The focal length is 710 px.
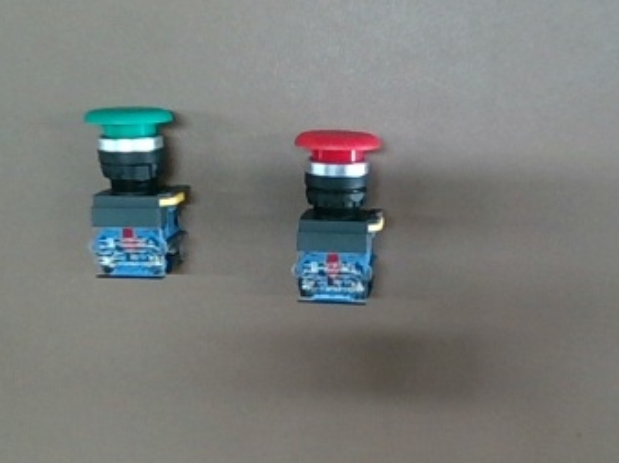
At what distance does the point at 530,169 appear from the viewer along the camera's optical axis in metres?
0.332

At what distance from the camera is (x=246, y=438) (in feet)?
1.248

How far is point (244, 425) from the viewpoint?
0.379 m

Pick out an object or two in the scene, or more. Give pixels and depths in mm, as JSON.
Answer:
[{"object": "red button", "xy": [337, 216], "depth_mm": 327}]

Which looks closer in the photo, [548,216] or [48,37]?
[548,216]

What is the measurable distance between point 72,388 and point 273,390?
0.109 m

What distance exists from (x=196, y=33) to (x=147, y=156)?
0.210ft

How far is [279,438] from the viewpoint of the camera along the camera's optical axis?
377 mm

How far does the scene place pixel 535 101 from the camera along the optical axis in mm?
326

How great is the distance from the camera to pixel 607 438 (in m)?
0.349

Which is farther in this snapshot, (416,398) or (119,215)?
(416,398)

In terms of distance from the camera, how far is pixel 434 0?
0.325m

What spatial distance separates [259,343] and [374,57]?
0.154 m

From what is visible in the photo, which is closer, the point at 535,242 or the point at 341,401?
the point at 535,242

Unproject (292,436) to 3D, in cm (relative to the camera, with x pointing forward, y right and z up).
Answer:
(37.6, -0.9, -10.9)

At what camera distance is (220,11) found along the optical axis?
1.124 ft

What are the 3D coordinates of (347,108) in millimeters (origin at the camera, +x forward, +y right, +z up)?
(341, 19, 59)
